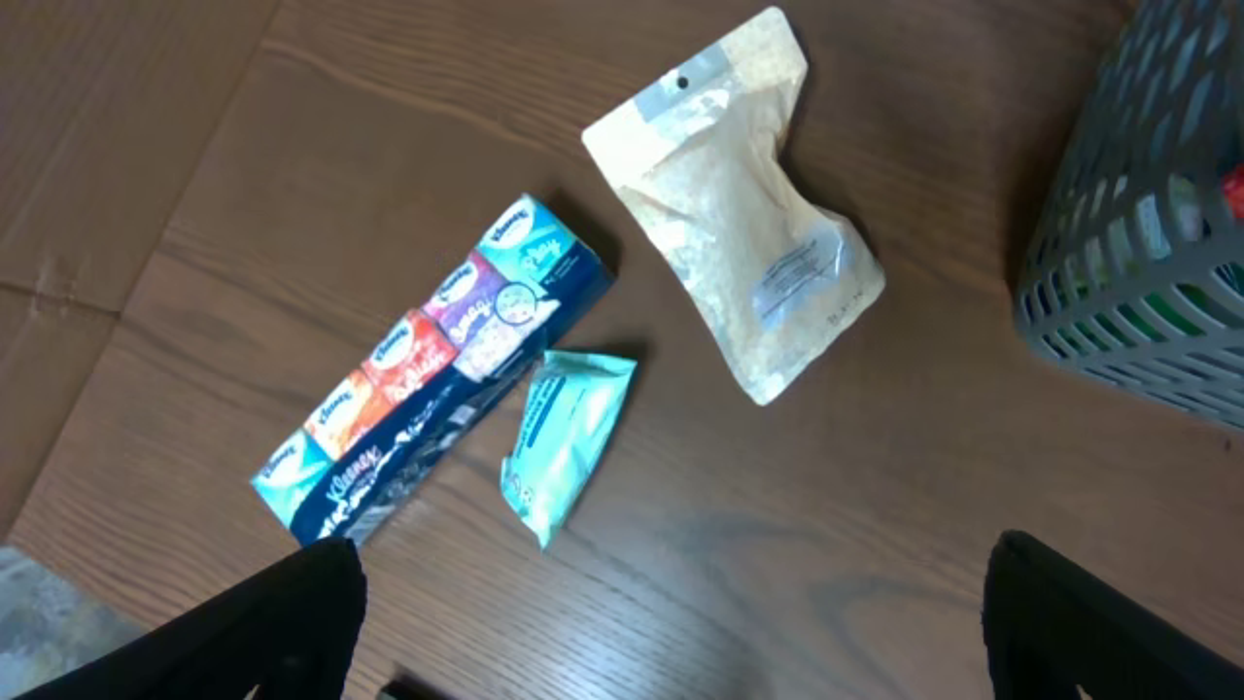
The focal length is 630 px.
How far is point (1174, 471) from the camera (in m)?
0.38
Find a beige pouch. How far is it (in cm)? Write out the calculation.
Pixel: (770, 261)
Endpoints: (677, 69), (846, 328)
Span in the image = sqrt((846 - 677)^2 + (328 - 69)^2) = 309 px
True span: about 21.0 cm
Depth = focal length * true span / span in the image = 630 * 21.0 / 309 = 42.8 cm
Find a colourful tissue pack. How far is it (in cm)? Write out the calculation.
Pixel: (459, 349)
Endpoints: (288, 527), (571, 233)
Span in the image = sqrt((571 - 288)^2 + (527 - 233)^2) = 408 px
True span: about 26.3 cm
Depth = focal length * true span / span in the image = 630 * 26.3 / 408 = 40.6 cm
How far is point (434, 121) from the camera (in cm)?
50.2
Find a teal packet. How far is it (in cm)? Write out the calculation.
Pixel: (576, 395)
Endpoints: (529, 528), (591, 354)
Span in the image = sqrt((591 - 529)^2 + (528 - 354)^2) = 185 px
True span: about 11.7 cm
Depth = focal length * true span / span in the image = 630 * 11.7 / 185 = 39.8 cm
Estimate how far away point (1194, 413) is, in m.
0.37
